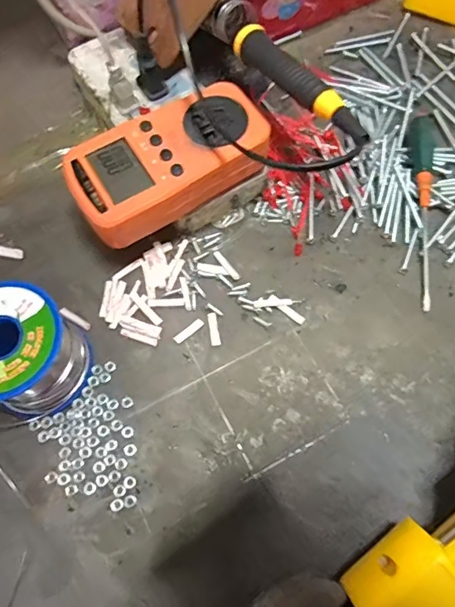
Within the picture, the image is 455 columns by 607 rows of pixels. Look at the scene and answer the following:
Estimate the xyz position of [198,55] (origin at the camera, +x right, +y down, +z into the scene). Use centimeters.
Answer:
(-2.5, -21.7, 40.5)

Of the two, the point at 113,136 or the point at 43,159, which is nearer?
the point at 113,136

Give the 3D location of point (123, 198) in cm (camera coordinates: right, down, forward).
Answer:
(-6.3, -6.3, 28.3)

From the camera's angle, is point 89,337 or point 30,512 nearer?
point 30,512

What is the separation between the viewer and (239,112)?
304 mm

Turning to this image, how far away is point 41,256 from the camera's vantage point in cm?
33.9

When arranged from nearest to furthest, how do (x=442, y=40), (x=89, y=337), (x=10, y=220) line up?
1. (x=89, y=337)
2. (x=10, y=220)
3. (x=442, y=40)

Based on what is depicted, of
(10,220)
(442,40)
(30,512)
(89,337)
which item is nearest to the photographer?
(30,512)

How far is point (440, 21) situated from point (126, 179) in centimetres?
33.4

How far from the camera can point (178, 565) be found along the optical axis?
0.273 m

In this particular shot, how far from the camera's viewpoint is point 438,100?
38.5 cm

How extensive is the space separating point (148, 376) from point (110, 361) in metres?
0.027

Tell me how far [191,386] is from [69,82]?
0.289 metres

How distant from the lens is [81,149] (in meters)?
0.294

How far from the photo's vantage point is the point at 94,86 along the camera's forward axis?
0.361 metres

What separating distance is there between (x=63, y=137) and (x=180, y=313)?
187 millimetres

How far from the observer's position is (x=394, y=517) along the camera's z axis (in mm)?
277

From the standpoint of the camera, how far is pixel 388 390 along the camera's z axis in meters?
0.305

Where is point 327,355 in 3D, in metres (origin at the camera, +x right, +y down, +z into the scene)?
(0.065, 0.033, 0.313)

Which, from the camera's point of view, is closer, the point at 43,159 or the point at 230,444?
the point at 230,444

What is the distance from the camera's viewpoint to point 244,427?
297mm

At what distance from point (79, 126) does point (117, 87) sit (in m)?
0.070

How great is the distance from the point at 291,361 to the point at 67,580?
17.9cm
